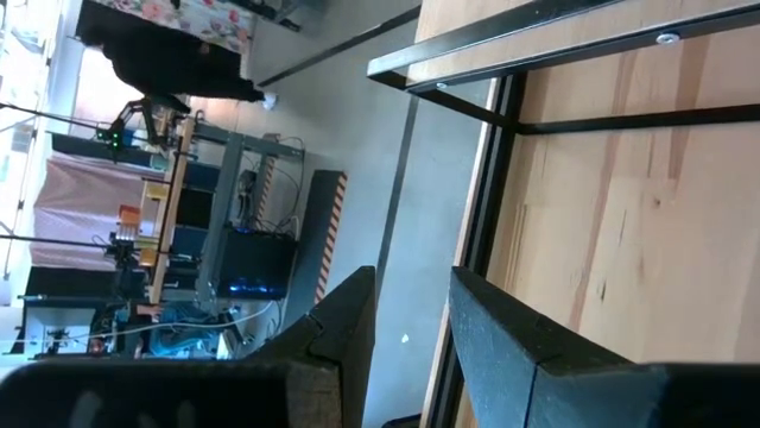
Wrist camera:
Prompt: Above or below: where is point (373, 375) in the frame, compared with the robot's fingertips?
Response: below

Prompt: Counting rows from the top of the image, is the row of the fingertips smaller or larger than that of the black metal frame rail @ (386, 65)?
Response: larger

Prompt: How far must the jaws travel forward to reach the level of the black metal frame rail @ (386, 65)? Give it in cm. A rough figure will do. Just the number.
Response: 17

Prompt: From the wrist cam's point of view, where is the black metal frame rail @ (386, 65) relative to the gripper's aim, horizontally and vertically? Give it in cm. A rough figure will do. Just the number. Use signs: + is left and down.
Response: (+1, -6)

